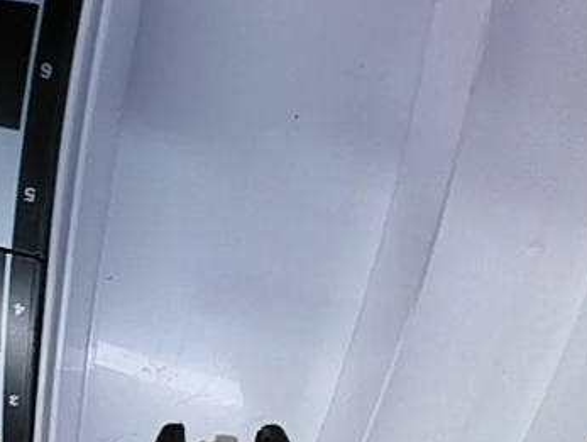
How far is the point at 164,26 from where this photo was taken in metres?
0.14

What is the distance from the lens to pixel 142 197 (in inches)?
5.83

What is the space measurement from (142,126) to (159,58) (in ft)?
0.06

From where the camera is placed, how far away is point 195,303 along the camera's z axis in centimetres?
16.0

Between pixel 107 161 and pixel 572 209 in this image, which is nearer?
pixel 107 161

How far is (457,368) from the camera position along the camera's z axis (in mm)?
179

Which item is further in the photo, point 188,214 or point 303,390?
point 303,390

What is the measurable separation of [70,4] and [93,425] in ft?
0.41

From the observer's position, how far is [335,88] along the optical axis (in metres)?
0.15

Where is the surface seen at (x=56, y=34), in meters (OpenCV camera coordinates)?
(-0.056, -0.043, 0.122)

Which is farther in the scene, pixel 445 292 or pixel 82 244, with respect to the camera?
pixel 445 292

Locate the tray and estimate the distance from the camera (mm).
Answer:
(307, 82), 146 mm

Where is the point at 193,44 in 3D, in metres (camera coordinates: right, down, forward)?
(-0.025, -0.044, 0.138)

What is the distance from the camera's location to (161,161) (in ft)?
0.48

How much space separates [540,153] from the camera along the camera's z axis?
16.2 centimetres

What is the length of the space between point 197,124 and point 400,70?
5.6 centimetres

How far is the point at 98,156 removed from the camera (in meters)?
0.13

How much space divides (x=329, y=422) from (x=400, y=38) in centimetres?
11.7
